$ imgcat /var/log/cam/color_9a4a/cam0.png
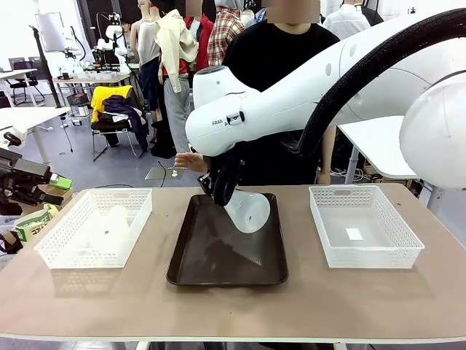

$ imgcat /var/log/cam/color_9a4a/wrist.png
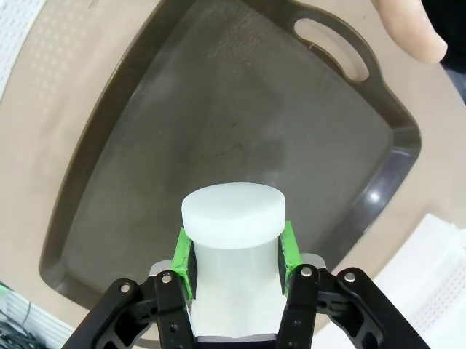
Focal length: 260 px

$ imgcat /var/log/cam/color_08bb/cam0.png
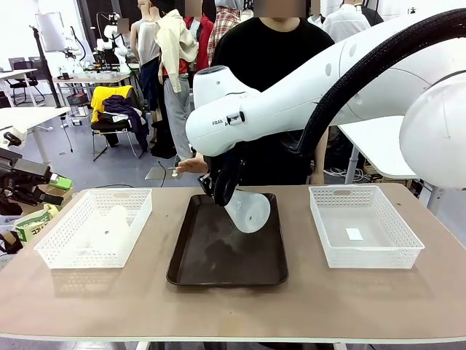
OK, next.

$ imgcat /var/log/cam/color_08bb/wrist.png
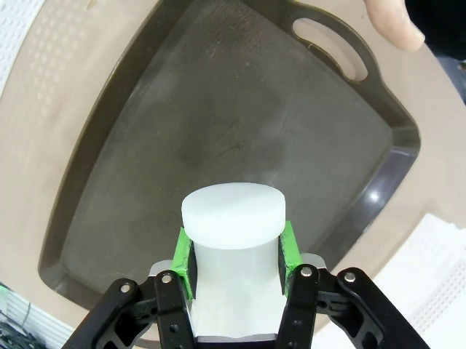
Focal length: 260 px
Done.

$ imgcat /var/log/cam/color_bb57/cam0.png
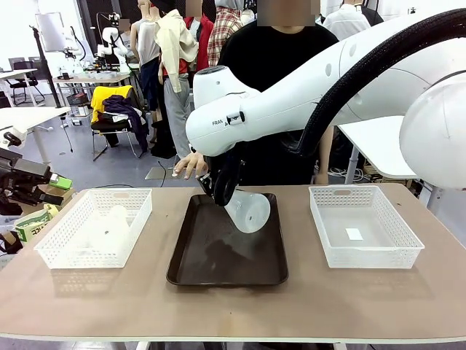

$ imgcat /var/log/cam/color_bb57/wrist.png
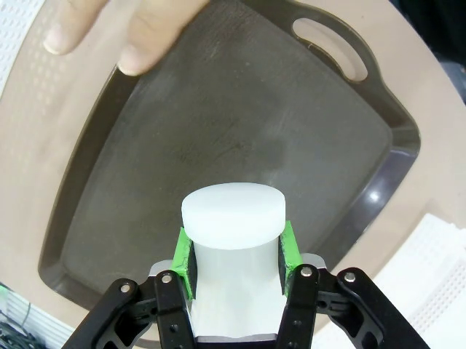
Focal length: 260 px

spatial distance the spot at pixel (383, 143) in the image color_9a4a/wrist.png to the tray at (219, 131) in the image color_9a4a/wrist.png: 17 cm
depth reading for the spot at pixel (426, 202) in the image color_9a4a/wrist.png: 29 cm
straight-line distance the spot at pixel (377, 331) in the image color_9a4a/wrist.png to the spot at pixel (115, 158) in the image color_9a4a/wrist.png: 24 cm
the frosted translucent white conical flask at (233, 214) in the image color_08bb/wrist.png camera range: 12 cm
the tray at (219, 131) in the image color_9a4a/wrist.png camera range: 23 cm
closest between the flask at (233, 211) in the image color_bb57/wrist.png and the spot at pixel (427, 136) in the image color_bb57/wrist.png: the flask at (233, 211) in the image color_bb57/wrist.png
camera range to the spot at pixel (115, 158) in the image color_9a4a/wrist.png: 23 cm
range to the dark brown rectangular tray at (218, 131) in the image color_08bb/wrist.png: 23 cm
